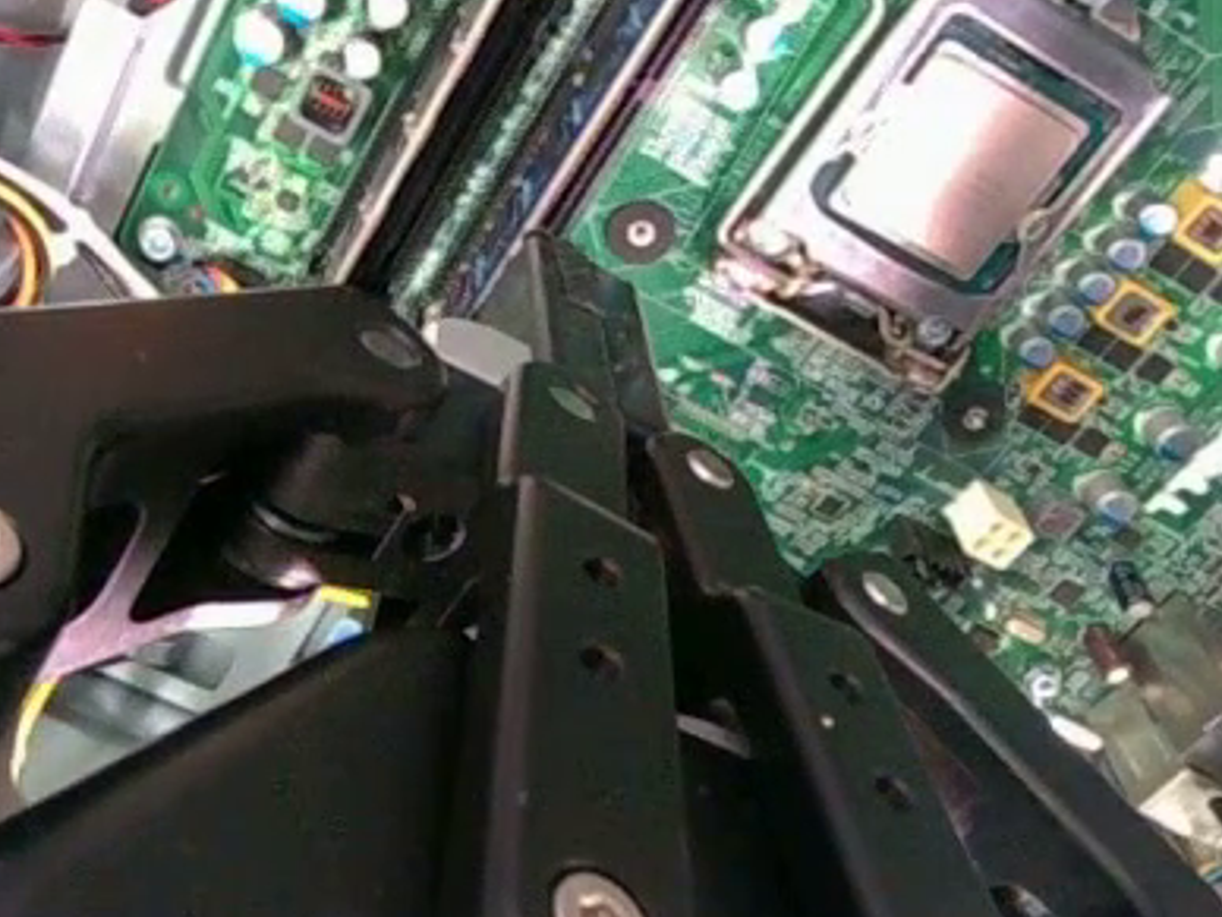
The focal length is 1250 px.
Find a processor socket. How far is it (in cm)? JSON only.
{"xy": [924, 184], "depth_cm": 20.8}
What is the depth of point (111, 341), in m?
0.099
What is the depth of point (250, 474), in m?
0.111
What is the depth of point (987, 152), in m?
0.204
